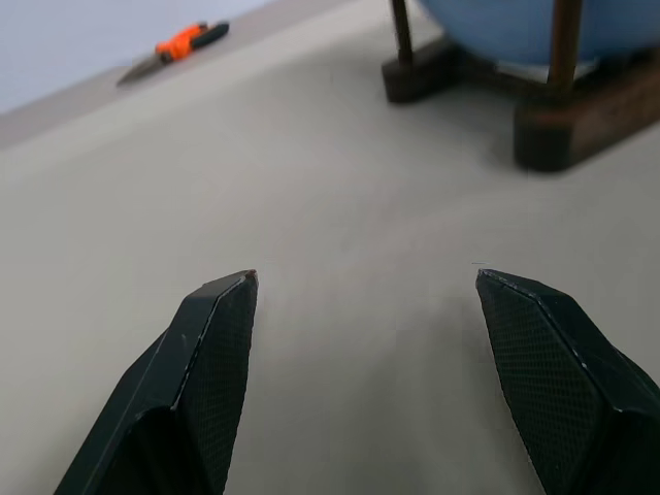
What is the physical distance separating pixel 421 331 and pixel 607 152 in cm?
9.9

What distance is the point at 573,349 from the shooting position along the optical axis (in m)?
0.06

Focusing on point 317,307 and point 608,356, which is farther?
point 317,307

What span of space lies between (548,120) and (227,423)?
0.432 feet

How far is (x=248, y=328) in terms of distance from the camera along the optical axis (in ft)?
0.34

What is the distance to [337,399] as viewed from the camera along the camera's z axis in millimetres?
95

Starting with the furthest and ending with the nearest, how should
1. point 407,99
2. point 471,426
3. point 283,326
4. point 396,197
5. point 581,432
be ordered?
point 407,99
point 396,197
point 283,326
point 471,426
point 581,432

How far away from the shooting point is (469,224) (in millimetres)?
131

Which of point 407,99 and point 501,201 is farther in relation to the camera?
point 407,99

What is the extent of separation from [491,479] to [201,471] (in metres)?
0.05

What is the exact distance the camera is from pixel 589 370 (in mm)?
61

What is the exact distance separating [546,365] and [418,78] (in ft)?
0.56

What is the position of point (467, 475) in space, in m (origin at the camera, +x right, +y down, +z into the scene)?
(0.026, 0.043, 0.076)

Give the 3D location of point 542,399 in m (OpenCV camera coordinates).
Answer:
(0.038, 0.027, 0.072)

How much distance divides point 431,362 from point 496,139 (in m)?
0.11

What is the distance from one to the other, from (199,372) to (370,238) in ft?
0.27

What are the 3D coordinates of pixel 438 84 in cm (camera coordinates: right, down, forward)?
(5.6, -8.5, 21.0)

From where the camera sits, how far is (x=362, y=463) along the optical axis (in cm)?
8.3

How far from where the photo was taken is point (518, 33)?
0.445ft

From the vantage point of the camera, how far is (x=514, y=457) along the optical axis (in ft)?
0.25

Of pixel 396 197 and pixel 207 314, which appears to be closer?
pixel 207 314

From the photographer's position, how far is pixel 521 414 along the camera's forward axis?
3.14 inches

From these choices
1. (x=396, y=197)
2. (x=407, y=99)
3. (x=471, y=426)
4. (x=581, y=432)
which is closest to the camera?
(x=581, y=432)
